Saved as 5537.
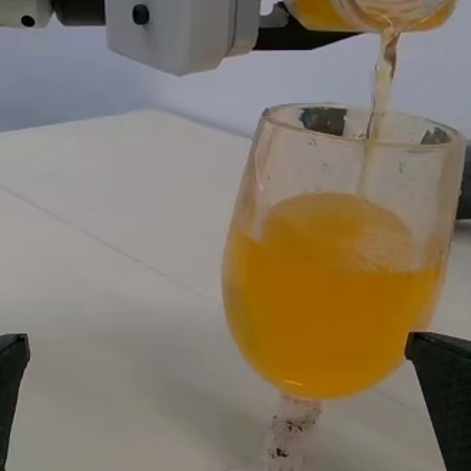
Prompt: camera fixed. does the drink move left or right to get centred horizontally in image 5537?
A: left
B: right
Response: A

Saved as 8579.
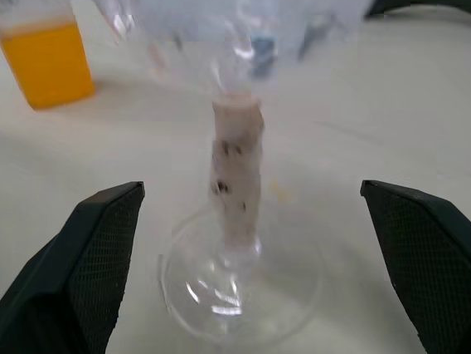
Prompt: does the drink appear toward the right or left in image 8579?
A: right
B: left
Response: B

